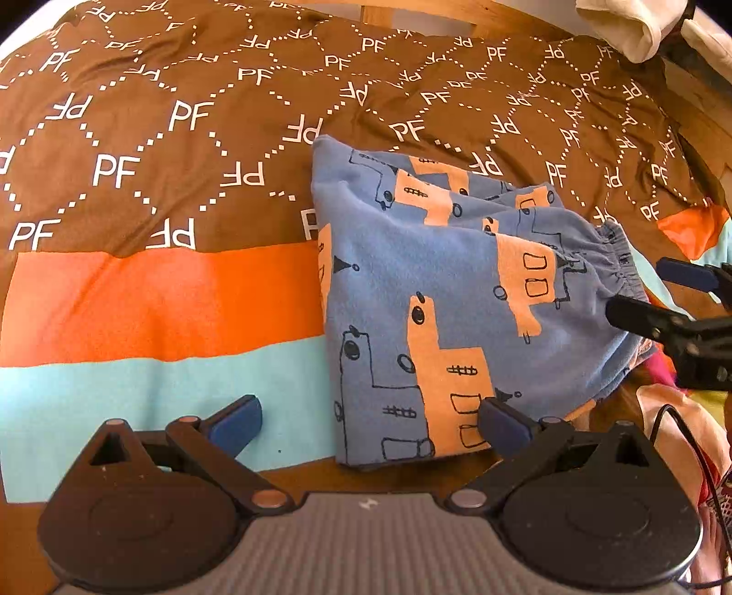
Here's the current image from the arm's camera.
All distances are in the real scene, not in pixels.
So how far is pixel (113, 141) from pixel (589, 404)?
Close to 34.0cm.
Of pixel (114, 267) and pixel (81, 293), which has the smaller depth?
Pixel (81, 293).
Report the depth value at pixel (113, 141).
The depth is 15.7cm.
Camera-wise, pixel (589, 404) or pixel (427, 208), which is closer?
Looks like pixel (589, 404).
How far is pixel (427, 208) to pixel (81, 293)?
Looks like 21.1cm.
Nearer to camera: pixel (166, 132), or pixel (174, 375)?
Pretty sure it's pixel (174, 375).
